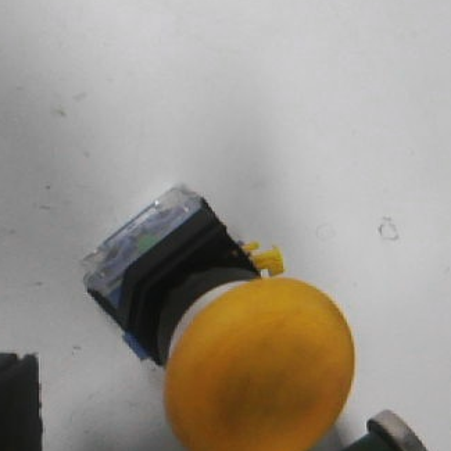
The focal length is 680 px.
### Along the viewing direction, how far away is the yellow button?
12.4 centimeters

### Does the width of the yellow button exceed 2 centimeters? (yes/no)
yes

